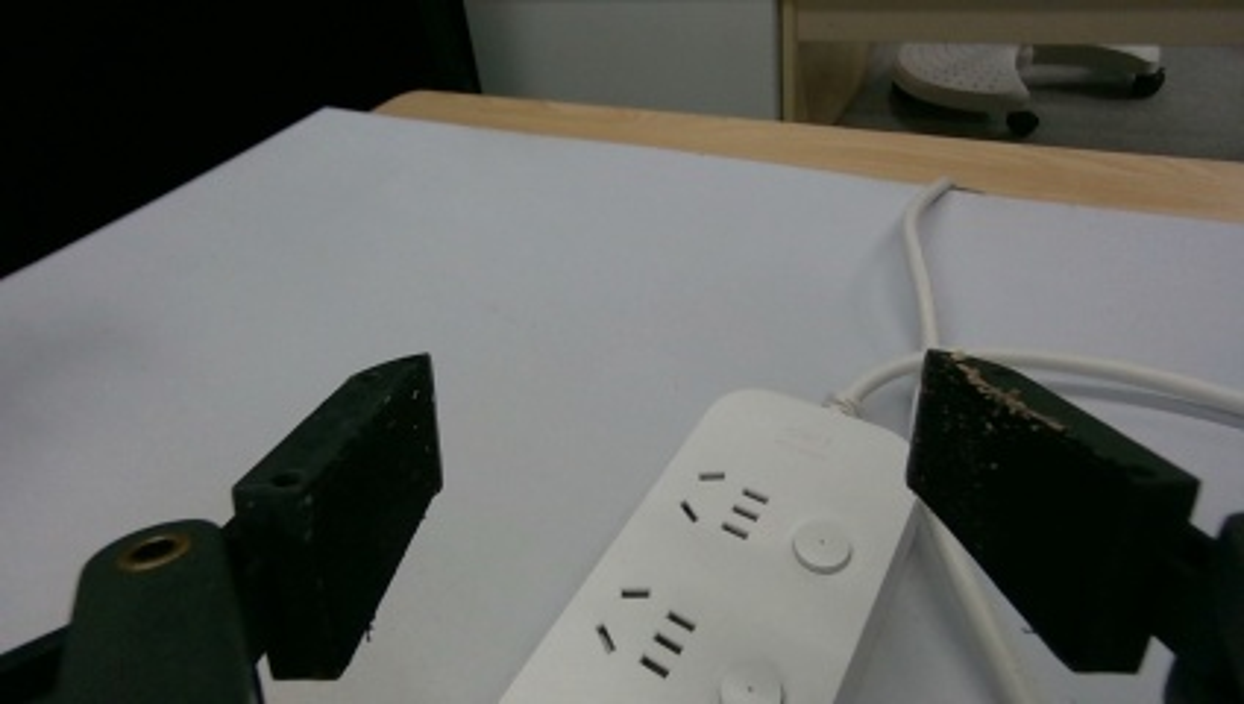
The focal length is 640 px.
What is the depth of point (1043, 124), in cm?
153.6
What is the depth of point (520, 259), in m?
0.36
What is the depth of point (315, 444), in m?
0.07
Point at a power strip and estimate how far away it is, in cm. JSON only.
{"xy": [723, 611], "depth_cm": 15.9}
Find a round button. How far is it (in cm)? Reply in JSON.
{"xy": [822, 544], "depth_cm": 16.6}
